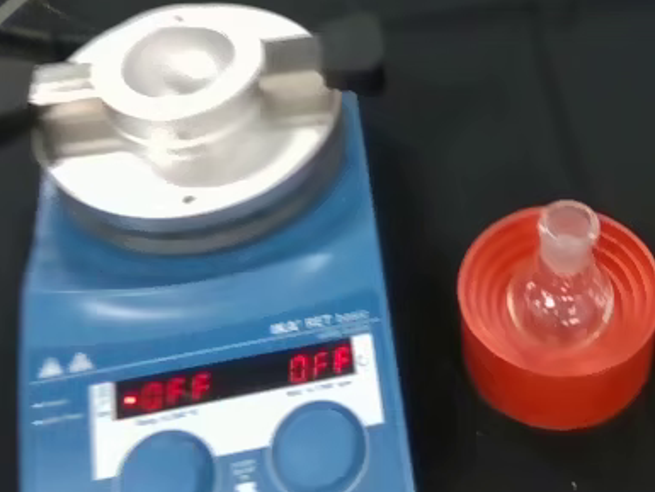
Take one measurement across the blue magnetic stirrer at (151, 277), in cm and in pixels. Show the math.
True size ≈ 15.8 cm
Edge pixels: (24, 287), (380, 261)
Size in pixels = sqrt((380 - 24)^2 + (287 - 261)^2) = 357 px
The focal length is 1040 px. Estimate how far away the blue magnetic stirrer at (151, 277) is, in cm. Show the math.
Distance from the camera = focal length * true size / size in pixels = 1040 * 15.8 / 357 = 46.0 cm
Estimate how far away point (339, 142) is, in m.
0.519
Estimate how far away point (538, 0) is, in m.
0.697
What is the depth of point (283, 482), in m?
0.435
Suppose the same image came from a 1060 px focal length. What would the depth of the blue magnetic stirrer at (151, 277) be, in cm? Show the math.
Distance from the camera = focal length * true size / size in pixels = 1060 * 15.8 / 357 = 46.9 cm
